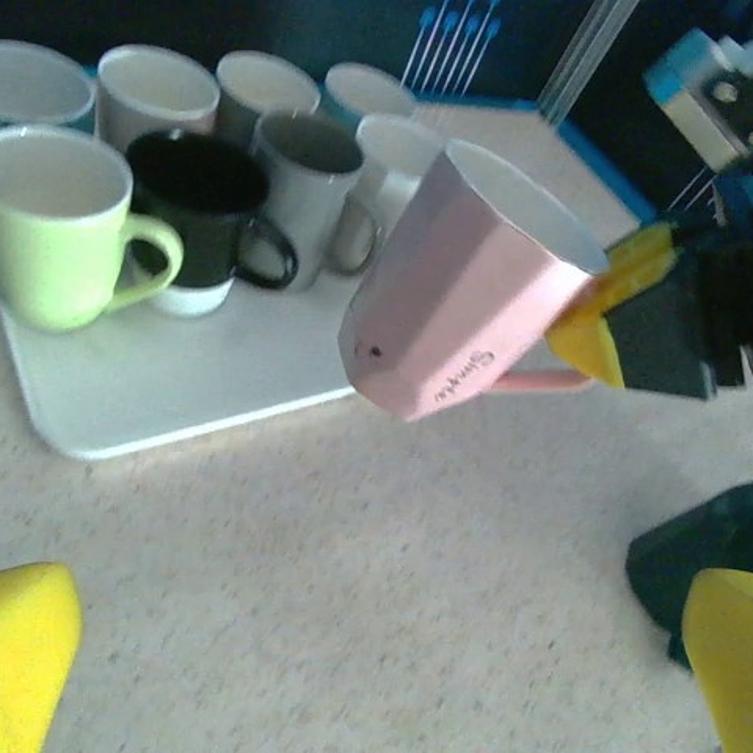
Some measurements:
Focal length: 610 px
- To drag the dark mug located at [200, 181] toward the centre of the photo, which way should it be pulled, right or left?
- right
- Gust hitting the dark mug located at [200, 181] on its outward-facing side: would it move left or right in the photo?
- right
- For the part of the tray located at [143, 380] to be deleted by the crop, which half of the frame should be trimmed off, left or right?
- left
